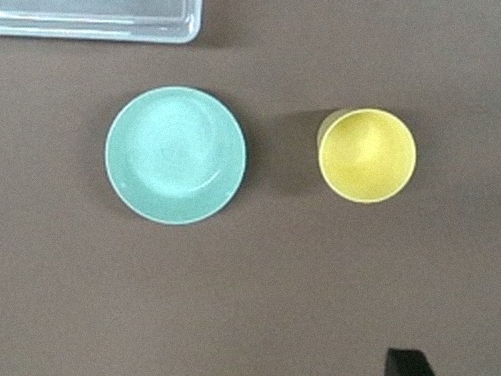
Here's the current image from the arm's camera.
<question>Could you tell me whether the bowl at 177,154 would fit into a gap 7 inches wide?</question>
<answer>yes</answer>
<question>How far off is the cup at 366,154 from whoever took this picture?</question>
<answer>24.8 inches</answer>
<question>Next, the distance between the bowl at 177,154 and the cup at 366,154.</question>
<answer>6.7 inches</answer>
